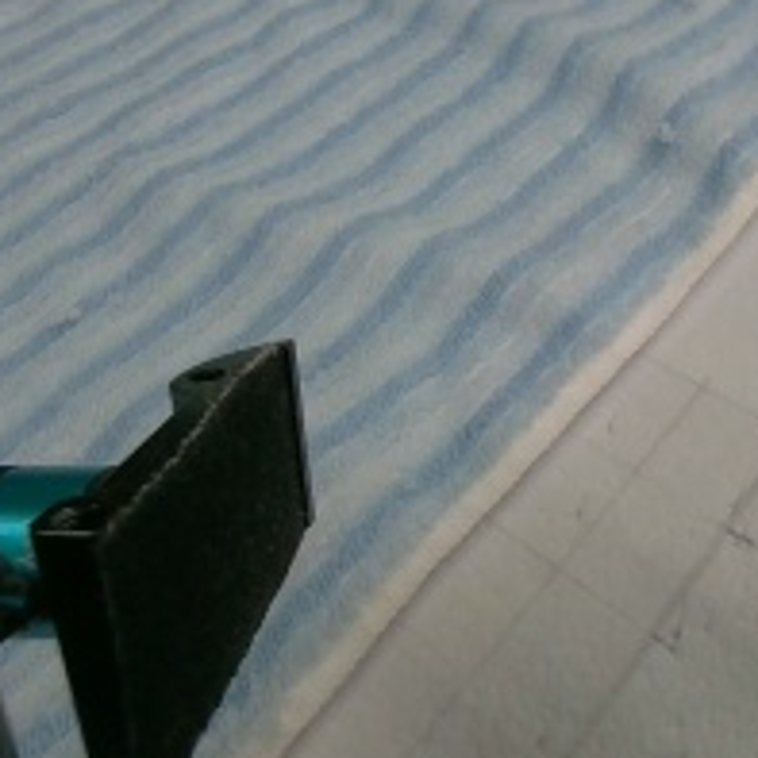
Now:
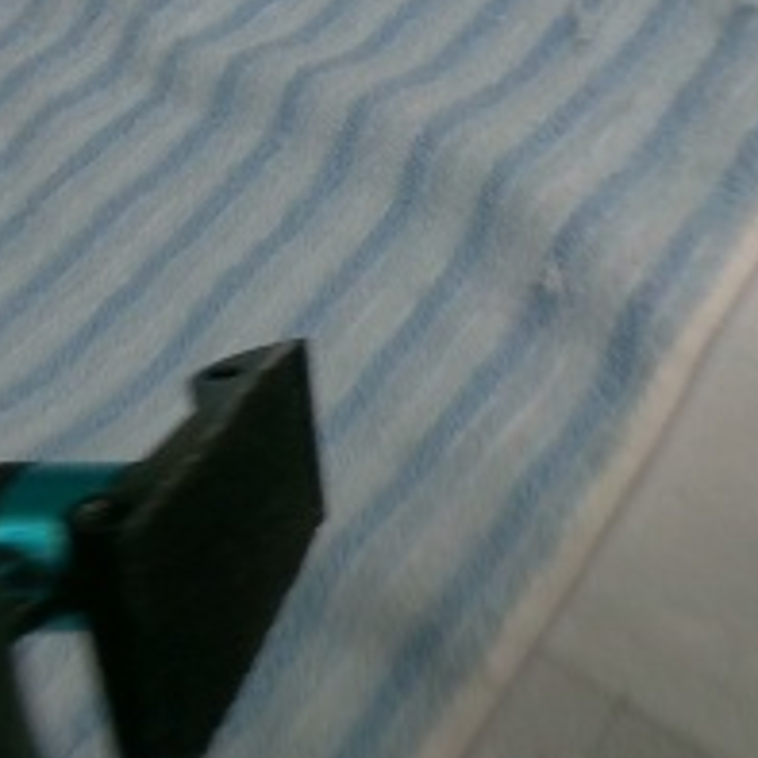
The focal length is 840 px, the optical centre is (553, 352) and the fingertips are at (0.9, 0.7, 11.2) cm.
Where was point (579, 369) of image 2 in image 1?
[680, 196]
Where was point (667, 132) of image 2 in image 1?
[751, 63]
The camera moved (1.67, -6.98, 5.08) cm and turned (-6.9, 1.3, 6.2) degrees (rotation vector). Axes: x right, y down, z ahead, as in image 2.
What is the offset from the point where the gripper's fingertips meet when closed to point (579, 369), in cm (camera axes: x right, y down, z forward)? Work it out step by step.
Match in image 1: (680, 196)
Lens distortion: small
Corrected for the turn = (680, 196) rotated by (6.9, -1.3, -6.2) degrees = (641, 77)
Shift in y = 77 - 369 = -292 px
Pixels from centre = 77 - 352 = -275 px
Depth = (focal length · move down - pixels from centre · move ahead) / shift = (840 · (-6.98) - (-275) · 5.08) / (-292) = (-5863.2 - (-1397)) / (-292) = -4466.2 / (-292) = 15.3 cm
Right of the camera = (x - centre x) · depth / focal length = (579 - 553) · 15.3 / 840 = 0.5 cm
Down from the camera = (y - centre y) · depth / focal length = (369 - 352) · 15.3 / 840 = 0.3 cm
Offset = (right, down, depth) - fingertips = (0.5, 0.3, 15.3) - (0.9, 0.7, 11.2) = (-0.4, -0.4, 4.1) cm
Between the fingers? no
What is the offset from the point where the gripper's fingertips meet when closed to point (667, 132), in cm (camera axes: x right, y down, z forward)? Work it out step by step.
Match in image 1: (751, 63)
Lens distortion: small
Corrected for the turn = (751, 63) rotated by (6.9, -1.3, -6.2) degrees = (701, -74)
Shift in y = -74 - 132 = -206 px
Pixels from centre = -74 - 352 = -426 px
Depth = (focal length · move down - pixels from centre · move ahead) / shift = (840 · (-6.98) - (-426) · 5.08) / (-206) = (-5863.2 - (-2164.08)) / (-206) = -3699.12 / (-206) = 18.0 cm
Right of the camera = (x - centre x) · depth / focal length = (667 - 553) · 18.0 / 840 = 2.4 cm
Down from the camera = (y - centre y) · depth / focal length = (132 - 352) · 18.0 / 840 = -4.7 cm
Offset = (right, down, depth) - fingertips = (2.4, -4.7, 18.0) - (0.9, 0.7, 11.2) = (1.5, -5.4, 6.8) cm
Between the fingers? no
